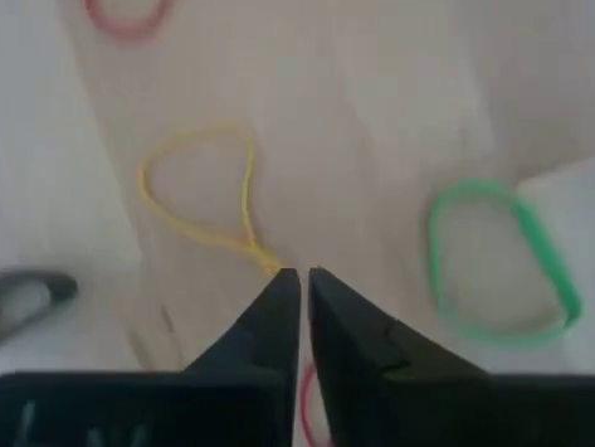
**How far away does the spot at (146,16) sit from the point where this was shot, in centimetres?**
15.0 centimetres

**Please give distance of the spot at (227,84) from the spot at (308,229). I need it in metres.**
0.063 metres

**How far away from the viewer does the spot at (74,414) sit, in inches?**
1.3 inches

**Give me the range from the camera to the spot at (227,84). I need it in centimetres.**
15.3 centimetres

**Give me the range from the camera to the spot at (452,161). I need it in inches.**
6.3 inches

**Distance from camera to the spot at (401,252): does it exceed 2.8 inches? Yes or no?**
yes

